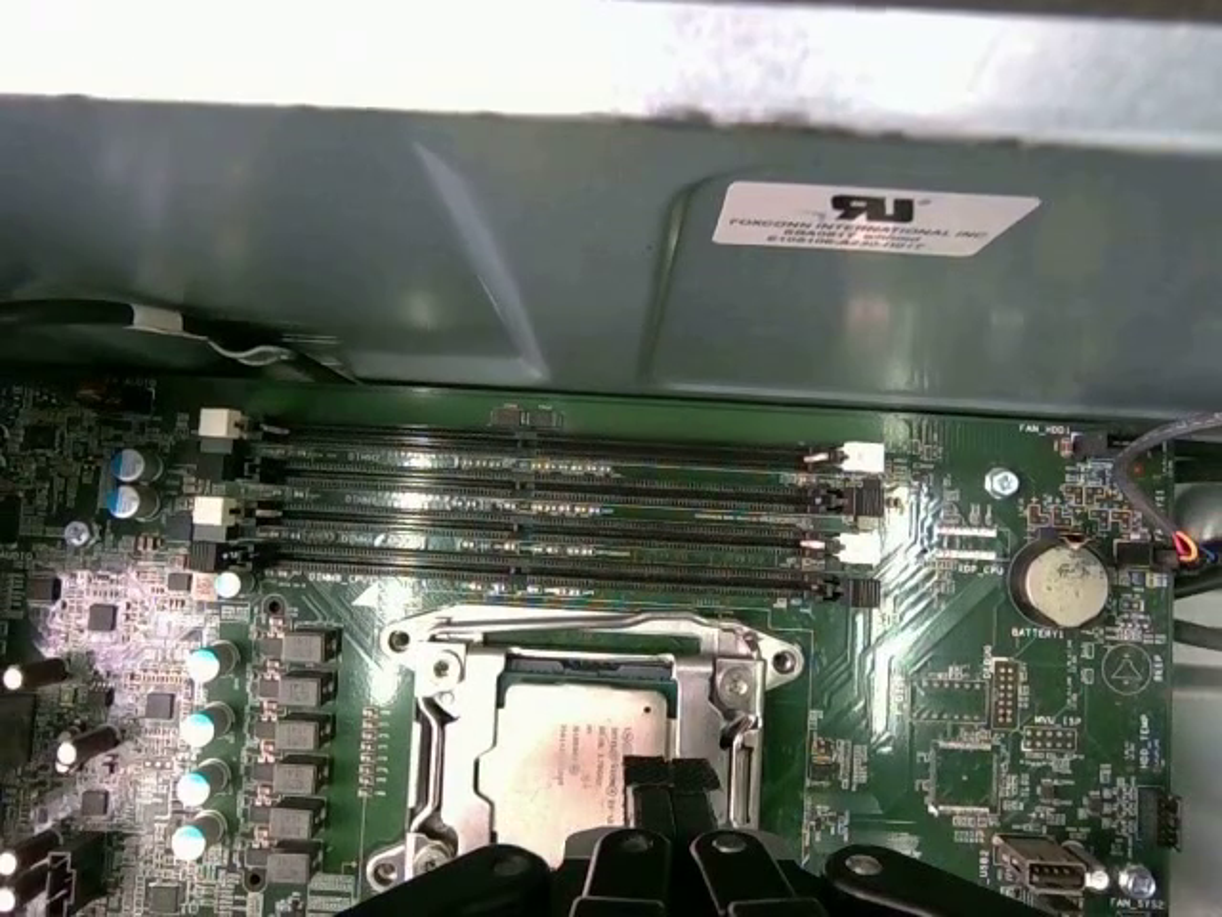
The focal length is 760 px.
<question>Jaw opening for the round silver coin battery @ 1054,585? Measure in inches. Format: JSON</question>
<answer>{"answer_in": 0.9}</answer>
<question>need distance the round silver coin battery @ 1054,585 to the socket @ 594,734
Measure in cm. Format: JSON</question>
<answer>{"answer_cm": 11.5}</answer>
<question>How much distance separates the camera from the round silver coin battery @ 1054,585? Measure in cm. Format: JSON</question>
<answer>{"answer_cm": 17.9}</answer>
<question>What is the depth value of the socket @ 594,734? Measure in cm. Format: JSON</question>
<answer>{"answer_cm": 17.6}</answer>
